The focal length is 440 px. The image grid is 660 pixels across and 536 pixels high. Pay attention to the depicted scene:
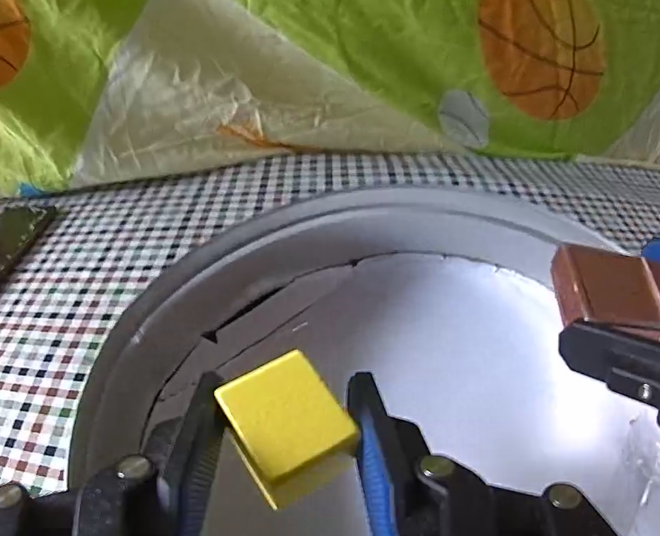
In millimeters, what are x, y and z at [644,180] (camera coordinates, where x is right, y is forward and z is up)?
(376, 405, 103)

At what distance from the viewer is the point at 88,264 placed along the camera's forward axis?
28.6cm

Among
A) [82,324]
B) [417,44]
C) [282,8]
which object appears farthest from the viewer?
[417,44]

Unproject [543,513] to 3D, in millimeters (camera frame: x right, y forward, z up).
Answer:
(41, 63, -44)

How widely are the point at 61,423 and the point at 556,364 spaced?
0.27 metres

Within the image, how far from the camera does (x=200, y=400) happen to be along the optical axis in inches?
3.86

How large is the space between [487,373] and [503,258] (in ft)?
0.27

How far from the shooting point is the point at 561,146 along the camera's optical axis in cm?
41.0

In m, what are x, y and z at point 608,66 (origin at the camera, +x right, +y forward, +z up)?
(0.288, 0.337, 0.202)

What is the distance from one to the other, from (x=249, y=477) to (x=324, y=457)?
0.10m

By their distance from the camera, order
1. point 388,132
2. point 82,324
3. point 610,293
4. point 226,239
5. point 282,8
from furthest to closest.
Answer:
point 388,132
point 282,8
point 82,324
point 226,239
point 610,293

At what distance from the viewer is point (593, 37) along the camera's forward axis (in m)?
0.32

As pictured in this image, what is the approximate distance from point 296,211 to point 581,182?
0.33 metres

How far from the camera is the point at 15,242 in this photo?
29.3cm

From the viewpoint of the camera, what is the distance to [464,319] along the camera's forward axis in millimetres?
237

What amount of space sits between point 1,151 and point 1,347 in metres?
0.21

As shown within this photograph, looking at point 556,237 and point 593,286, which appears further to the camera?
point 556,237

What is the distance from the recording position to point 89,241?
307mm

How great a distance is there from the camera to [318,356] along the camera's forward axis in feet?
0.72

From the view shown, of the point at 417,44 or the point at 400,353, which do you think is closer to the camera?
the point at 400,353

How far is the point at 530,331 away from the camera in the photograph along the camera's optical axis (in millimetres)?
227

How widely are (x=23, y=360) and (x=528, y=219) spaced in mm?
315

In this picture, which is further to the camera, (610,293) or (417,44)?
(417,44)
